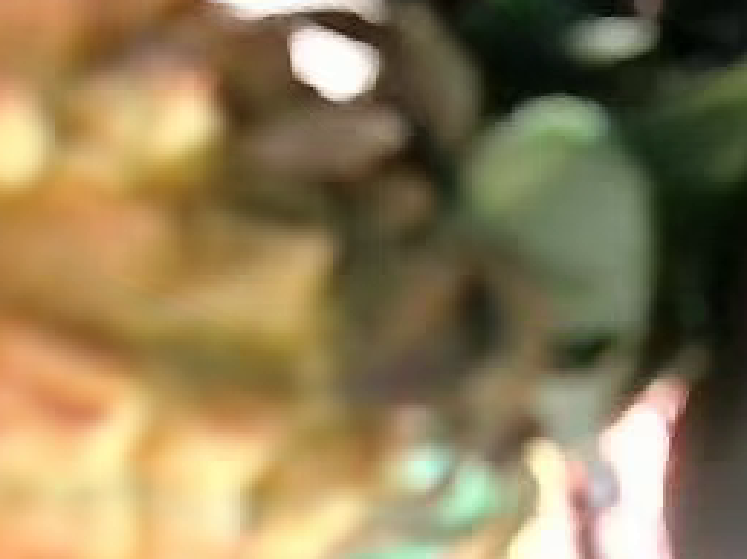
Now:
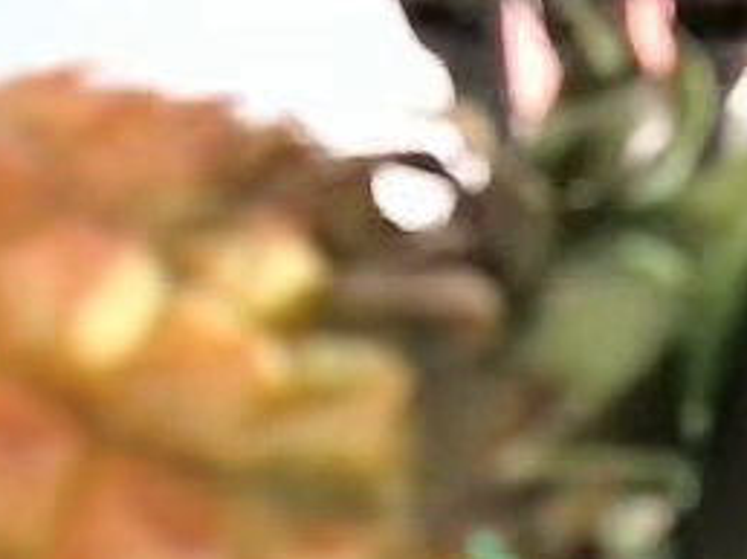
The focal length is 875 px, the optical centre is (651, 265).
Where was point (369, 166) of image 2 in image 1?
moved
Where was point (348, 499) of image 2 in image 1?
moved
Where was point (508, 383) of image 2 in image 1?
moved
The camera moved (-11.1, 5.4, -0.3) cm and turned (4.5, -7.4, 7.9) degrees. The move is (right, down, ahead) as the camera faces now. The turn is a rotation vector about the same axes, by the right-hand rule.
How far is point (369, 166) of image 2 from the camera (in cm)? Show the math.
Match in image 1: it moved, so can't triangulate
Depth by eye ≈ 10.6 cm
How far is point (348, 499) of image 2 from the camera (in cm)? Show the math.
Match in image 1: it moved, so can't triangulate
Depth by eye ≈ 9.8 cm
